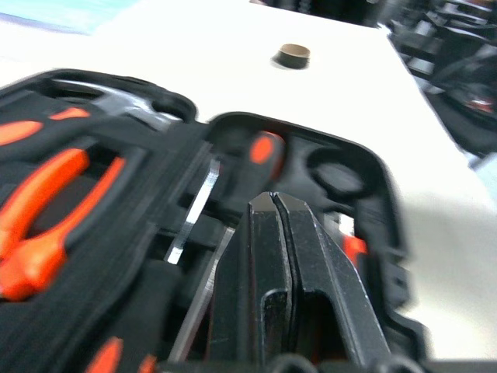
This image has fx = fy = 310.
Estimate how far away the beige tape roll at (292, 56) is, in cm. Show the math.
True span ≈ 4.2 cm
Edge pixels: (277, 53), (308, 59)
Apparent span = √((308 − 277)² + (59 − 53)²) = 32 px
Depth = focal length × true span ÷ apparent span = 310 × 4.2 ÷ 32 = 40.7 cm
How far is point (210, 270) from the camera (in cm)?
14.6
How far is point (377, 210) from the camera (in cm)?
19.3
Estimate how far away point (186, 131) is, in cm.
21.4
